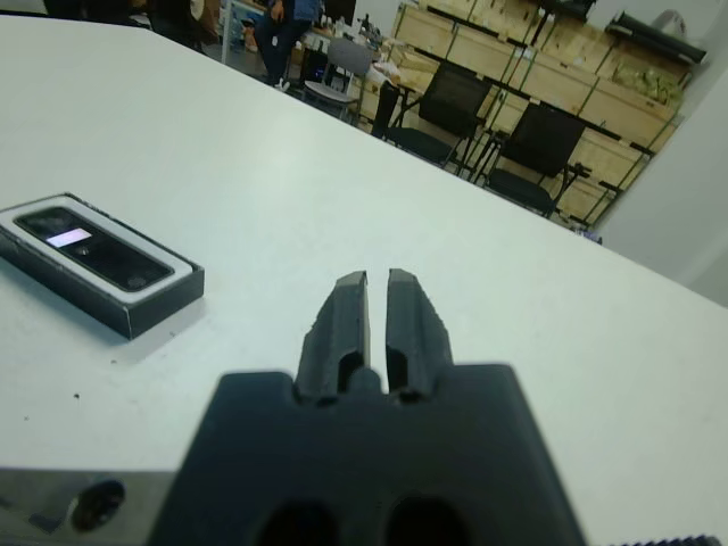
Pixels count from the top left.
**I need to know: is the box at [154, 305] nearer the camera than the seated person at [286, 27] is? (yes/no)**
yes

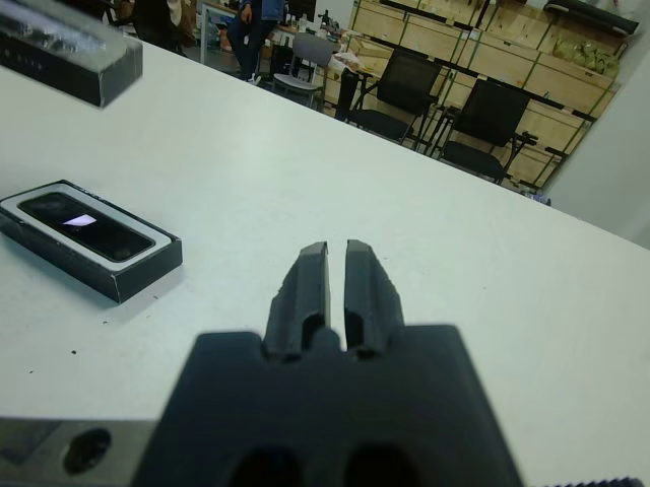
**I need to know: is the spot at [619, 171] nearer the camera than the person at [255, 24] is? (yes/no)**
yes

